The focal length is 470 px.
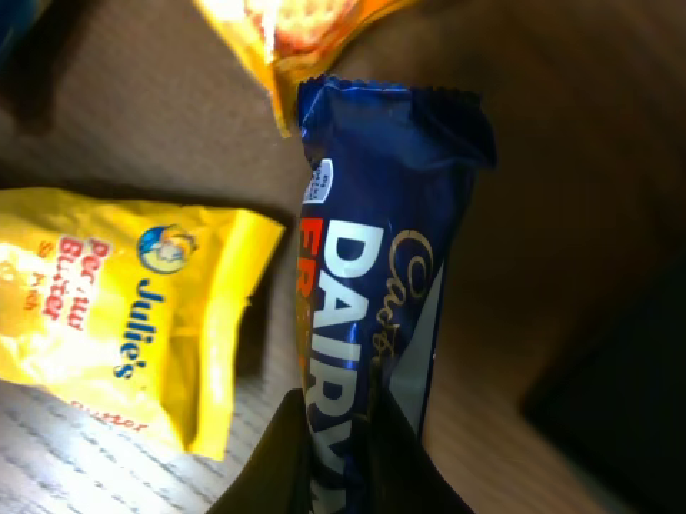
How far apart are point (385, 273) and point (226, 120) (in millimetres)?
80

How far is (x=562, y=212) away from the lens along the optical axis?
5.71 inches

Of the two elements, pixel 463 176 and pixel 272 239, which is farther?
pixel 272 239

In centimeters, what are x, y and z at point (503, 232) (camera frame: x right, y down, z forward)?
(5.0, -0.8, 14.3)

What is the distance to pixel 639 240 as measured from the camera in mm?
148

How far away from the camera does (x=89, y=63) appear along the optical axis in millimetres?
127

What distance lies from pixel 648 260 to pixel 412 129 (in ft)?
0.37

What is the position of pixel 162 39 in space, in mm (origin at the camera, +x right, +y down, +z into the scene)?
(-51, -61, 128)

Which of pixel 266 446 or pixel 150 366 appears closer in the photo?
pixel 266 446

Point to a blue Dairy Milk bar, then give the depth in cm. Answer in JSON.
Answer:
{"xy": [376, 271], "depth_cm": 7.6}

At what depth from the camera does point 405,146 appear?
79mm

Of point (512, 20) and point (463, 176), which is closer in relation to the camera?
point (463, 176)

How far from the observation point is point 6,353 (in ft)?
0.34

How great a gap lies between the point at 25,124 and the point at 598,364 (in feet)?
0.61

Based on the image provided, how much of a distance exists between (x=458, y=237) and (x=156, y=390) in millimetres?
94

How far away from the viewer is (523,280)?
0.14 metres

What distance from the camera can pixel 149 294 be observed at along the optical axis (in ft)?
0.36

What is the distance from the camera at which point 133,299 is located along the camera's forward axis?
109mm
